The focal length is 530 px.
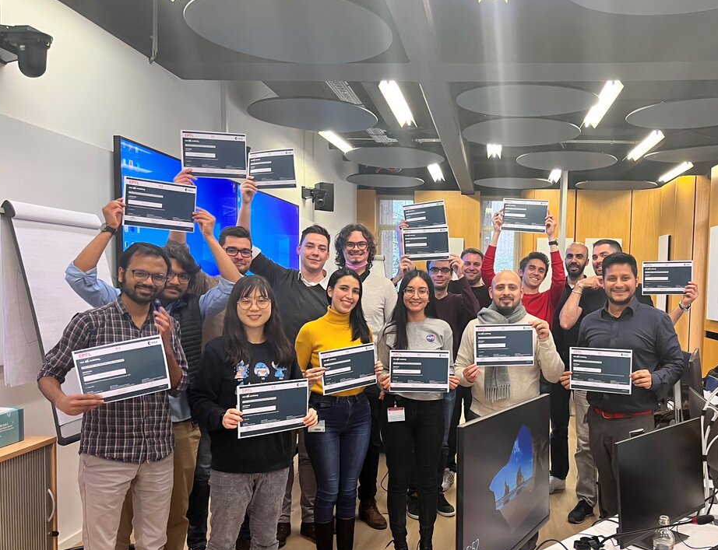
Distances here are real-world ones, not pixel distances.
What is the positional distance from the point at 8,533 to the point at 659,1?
3.55m

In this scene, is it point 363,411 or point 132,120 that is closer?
point 363,411

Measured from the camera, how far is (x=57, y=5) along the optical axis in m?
2.83

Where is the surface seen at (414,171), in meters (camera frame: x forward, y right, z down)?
(8.55, 0.90, -1.68)

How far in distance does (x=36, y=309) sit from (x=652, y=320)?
3023 millimetres

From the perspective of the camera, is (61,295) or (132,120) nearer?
(61,295)

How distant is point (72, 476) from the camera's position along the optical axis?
2.96 meters

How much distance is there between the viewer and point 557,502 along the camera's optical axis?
355 cm

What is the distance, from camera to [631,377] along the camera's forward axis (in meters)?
2.61

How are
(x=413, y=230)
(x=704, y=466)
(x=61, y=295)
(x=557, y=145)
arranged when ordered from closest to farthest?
1. (x=704, y=466)
2. (x=61, y=295)
3. (x=413, y=230)
4. (x=557, y=145)

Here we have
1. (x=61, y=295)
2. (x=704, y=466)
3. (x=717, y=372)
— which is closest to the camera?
(x=704, y=466)

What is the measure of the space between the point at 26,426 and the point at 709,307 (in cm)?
732

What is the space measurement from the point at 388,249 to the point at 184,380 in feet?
25.2

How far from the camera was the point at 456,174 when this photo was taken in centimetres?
740

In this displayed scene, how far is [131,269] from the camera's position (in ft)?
6.75

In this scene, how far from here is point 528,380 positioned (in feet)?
9.33

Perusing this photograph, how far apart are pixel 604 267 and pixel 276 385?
1.93 meters

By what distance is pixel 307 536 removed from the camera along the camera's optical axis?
311cm

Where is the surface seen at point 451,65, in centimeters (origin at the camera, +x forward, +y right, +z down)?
(361, 63, -144)

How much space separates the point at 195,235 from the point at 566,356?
284cm

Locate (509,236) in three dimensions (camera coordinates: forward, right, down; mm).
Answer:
(9250, 2646, -684)

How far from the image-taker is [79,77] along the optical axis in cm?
302

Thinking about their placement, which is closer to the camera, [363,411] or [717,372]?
[363,411]
